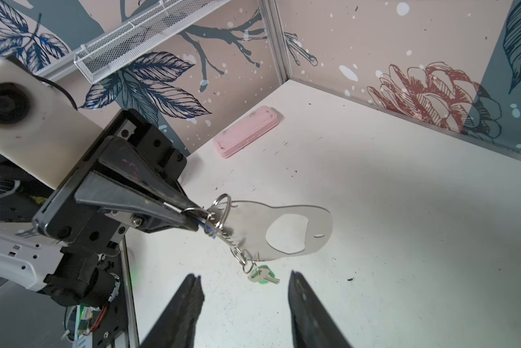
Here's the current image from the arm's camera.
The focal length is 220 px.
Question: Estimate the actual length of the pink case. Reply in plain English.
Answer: The estimate for the length of the pink case is 8.0 inches.

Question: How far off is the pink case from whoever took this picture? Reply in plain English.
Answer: From the lens, the pink case is about 26.1 inches away.

